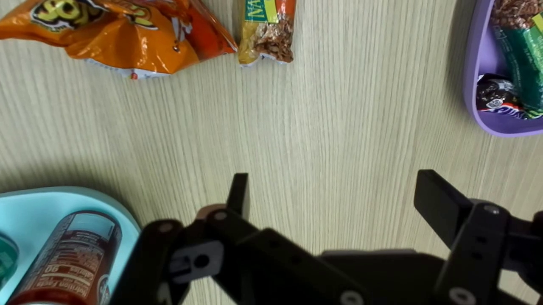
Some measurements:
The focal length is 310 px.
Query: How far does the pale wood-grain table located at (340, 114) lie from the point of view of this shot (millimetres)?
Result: 299mm
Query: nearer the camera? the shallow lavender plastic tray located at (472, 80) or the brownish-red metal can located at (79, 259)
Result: the brownish-red metal can
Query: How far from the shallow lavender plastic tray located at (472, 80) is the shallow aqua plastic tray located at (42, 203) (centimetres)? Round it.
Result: 40cm
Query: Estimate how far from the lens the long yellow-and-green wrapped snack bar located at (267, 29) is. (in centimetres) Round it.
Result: 23cm
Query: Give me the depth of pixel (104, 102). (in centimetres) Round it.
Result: 26cm
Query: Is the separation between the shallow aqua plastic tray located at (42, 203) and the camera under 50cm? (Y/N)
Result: Y
